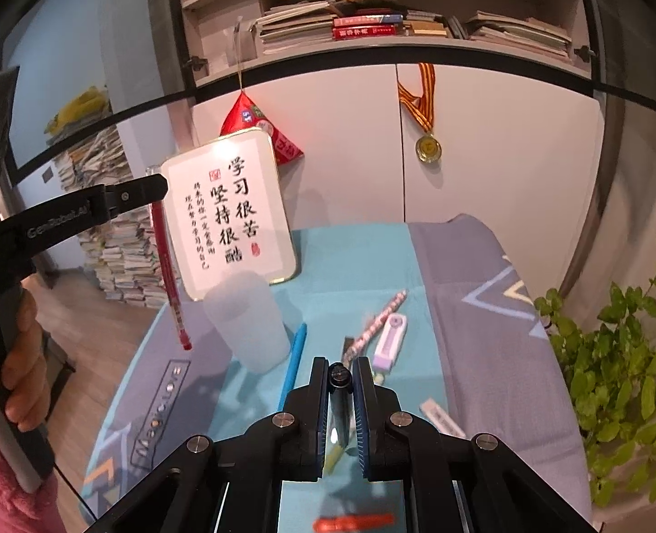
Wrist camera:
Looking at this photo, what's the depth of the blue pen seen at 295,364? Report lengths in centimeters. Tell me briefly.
Looks like 30.0 centimetres.

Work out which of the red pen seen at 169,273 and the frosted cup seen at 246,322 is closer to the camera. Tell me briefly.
The red pen, I think.

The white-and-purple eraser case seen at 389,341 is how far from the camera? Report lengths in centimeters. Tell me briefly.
Roughly 29.6 centimetres.

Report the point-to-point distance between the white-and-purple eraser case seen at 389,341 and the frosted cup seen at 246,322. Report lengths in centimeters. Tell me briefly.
Roughly 15.4 centimetres.

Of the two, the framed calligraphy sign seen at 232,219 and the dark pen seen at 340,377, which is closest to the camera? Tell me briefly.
the dark pen

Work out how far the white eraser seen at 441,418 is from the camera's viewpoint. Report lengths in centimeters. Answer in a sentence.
It's roughly 21.6 centimetres from the lens.

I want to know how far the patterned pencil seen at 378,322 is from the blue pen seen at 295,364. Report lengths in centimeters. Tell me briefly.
Roughly 10.8 centimetres in a straight line.

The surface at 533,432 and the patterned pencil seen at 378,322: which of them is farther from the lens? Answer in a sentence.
The patterned pencil seen at 378,322, it's more distant.

